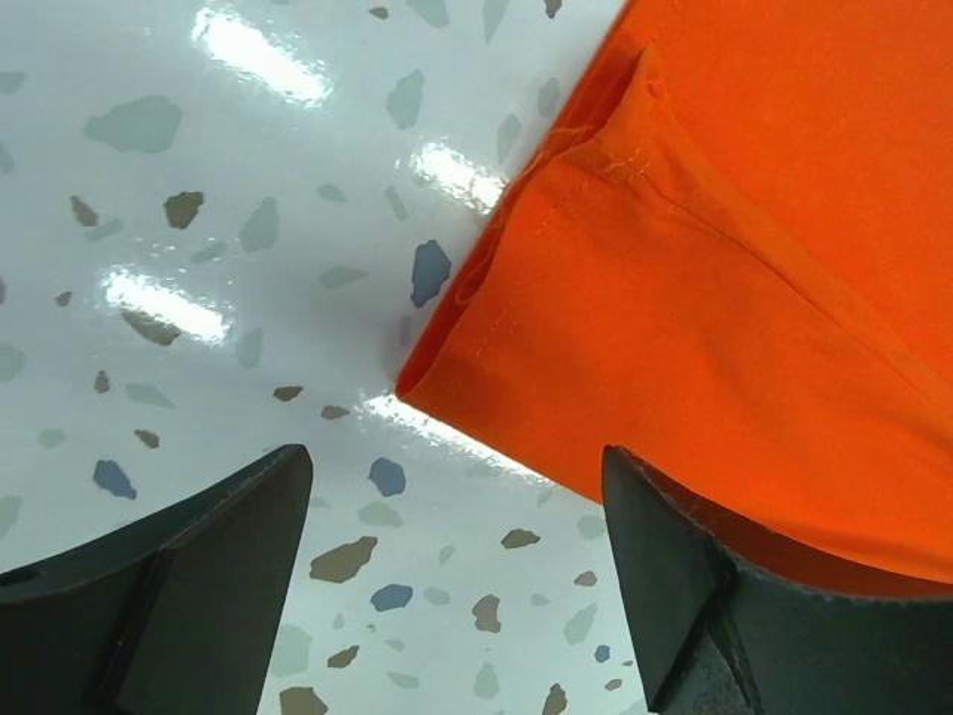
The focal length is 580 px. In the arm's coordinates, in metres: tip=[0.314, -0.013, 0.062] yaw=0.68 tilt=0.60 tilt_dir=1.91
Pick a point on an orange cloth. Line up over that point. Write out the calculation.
Orange cloth: pixel (706, 286)
Spot straight below the gripper: (425, 391)
Error right in the picture ≈ 0.104 m
Error up in the picture ≈ 0.033 m
Picture right, in the arm's axes = (cos(yaw), sin(yaw)) = (cos(0.68), sin(0.68)) = (0.778, 0.629)
Picture up, in the arm's axes = (-sin(yaw), cos(yaw)) = (-0.629, 0.778)
Move = error right * picture right + error up * picture up = 0.104 * (0.778, 0.629) + 0.033 * (-0.629, 0.778) = (0.060, 0.091) m
Target = tip + move = (0.314, -0.013) + (0.060, 0.091) = (0.374, 0.078) m
Length of the move = sqrt(0.060^2 + 0.091^2) = 0.109 m
Lined up before the move (within 0.02 m)? 0.109 >= 0.02, so no
